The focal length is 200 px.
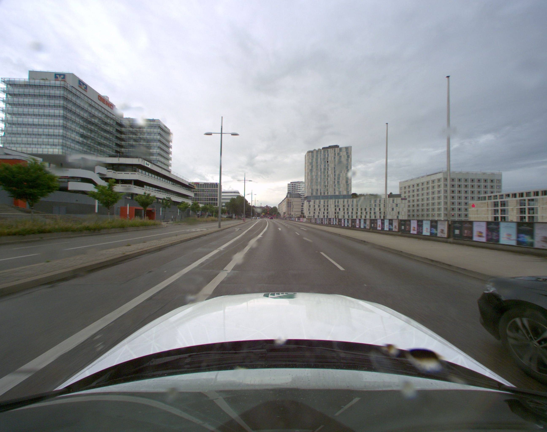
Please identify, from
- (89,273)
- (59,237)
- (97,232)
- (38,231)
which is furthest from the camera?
(97,232)

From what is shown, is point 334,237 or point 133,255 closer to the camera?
point 133,255

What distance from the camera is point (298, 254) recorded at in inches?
335

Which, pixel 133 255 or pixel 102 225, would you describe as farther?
pixel 102 225

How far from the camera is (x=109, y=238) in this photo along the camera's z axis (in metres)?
17.7

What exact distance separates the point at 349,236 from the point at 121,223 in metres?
27.5

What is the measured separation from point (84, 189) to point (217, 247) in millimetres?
54680

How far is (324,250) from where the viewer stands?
9478 millimetres

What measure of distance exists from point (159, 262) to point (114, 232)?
2148cm

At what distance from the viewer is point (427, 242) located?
11112 millimetres

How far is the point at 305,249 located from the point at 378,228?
392 inches

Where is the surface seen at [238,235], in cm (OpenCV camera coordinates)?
(-342, 182, 1826)

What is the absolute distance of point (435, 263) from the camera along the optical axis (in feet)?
21.7

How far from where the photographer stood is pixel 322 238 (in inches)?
587

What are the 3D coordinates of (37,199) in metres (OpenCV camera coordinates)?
(-19.44, -1.21, 16.60)

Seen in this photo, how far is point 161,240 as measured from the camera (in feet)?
43.0

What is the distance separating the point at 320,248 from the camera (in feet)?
33.7

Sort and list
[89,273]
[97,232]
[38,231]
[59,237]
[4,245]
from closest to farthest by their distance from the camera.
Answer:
1. [89,273]
2. [4,245]
3. [38,231]
4. [59,237]
5. [97,232]

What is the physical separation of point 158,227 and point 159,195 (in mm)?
45556

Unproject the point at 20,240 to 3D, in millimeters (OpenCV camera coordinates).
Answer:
(-17965, 1776, 14328)

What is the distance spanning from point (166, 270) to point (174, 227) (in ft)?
114

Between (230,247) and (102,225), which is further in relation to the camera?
(102,225)

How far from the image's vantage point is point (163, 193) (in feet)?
244
